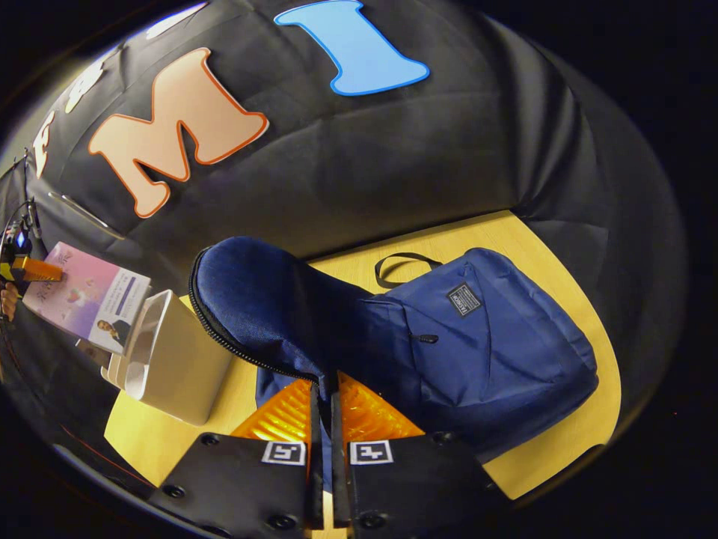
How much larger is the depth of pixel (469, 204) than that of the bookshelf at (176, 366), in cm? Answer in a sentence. Along the viewing axis, pixel (469, 204) lies beyond the bookshelf at (176, 366) by 15.8 cm.
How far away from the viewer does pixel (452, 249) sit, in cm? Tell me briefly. Measured from the camera, pixel (452, 249) is 42.8 cm away.
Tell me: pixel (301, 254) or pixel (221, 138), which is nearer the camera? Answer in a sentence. Of the two, pixel (301, 254) and pixel (221, 138), the one nearest the camera is pixel (221, 138).
